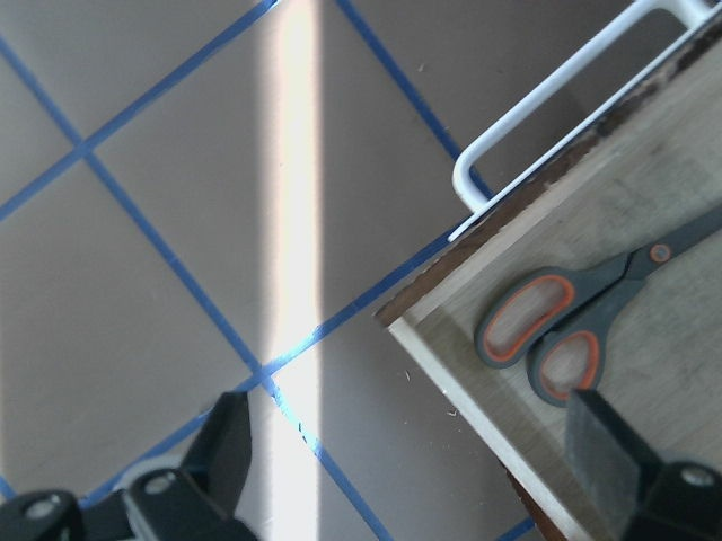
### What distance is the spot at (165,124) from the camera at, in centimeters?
40.9 cm.

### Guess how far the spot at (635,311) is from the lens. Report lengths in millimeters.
288 mm.

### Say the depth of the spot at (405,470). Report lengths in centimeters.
41.8 cm.

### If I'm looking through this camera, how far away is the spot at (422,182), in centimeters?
40.5 cm.

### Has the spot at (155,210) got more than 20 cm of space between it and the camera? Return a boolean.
True

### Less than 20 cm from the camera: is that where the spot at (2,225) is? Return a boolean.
False

